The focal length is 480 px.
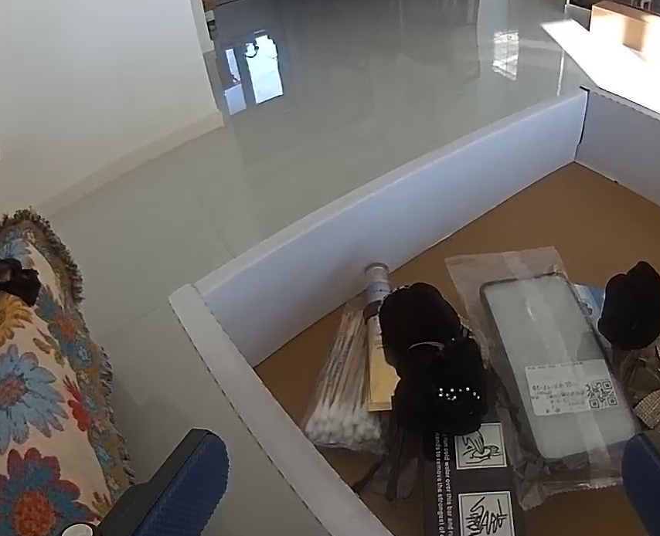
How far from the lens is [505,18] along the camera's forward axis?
2815 millimetres

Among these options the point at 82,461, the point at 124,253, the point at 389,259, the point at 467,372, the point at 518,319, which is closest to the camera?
the point at 467,372

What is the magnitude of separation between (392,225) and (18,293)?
2.070 ft

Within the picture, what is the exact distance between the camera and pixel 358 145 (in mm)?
1703

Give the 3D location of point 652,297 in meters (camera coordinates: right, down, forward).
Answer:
(0.215, 0.018, 0.266)

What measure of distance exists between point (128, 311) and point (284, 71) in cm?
167.8

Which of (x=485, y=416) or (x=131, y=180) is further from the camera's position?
(x=131, y=180)

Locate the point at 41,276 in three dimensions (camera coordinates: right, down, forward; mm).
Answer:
(-536, 7, 760)

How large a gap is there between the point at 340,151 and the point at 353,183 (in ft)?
0.715

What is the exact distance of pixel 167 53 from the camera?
1.673m

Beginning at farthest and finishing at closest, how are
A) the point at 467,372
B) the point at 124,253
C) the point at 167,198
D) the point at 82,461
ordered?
the point at 167,198 > the point at 124,253 > the point at 82,461 > the point at 467,372

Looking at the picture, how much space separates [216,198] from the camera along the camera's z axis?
158.7cm

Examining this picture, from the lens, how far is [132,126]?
1.751m

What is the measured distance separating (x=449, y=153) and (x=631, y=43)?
2.816m

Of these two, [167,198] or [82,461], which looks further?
[167,198]

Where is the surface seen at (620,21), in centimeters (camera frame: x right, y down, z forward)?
(168.0, -156.7, 221.6)

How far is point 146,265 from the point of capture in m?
1.393

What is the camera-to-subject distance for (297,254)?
34.6 cm

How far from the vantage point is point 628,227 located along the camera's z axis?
41.7 cm

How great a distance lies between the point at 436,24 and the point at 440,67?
34.02 inches

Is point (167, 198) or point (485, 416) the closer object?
point (485, 416)

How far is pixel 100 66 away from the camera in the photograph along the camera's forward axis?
1545mm

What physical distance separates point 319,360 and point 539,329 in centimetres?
16.9
